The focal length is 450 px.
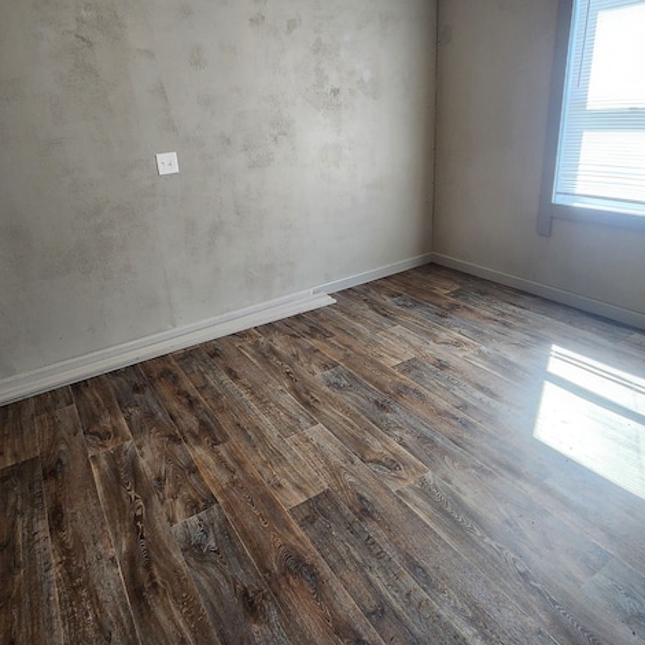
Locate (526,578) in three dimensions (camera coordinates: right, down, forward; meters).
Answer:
(0.64, 0.80, 1.58)

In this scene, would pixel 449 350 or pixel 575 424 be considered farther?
pixel 449 350

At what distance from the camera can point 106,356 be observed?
2.81 m

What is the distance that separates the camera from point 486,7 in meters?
3.12

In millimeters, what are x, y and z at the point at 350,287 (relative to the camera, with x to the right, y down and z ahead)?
(225, -308, 3819)

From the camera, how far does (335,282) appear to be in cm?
373

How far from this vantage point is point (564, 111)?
2.94 m

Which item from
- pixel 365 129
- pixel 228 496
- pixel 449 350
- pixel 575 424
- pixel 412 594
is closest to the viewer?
pixel 412 594

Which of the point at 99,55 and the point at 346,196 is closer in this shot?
the point at 99,55

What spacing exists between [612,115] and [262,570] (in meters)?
3.05

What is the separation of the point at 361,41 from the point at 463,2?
83 centimetres

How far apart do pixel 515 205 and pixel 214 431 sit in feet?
8.82

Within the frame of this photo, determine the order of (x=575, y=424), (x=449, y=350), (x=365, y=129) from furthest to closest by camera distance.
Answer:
(x=365, y=129), (x=449, y=350), (x=575, y=424)

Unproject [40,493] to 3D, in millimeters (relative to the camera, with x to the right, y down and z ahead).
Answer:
(-1193, 713, 1897)

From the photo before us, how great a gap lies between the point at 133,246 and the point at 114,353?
70 centimetres

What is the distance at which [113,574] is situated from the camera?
62.4 inches

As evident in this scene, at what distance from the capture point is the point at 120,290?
2752 mm

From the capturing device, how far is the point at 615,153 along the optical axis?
110 inches

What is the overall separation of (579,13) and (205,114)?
235 centimetres

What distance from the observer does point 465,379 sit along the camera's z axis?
2.57 m

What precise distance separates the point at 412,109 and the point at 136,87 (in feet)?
7.20

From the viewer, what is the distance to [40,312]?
99.9 inches

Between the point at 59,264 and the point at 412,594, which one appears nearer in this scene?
the point at 412,594
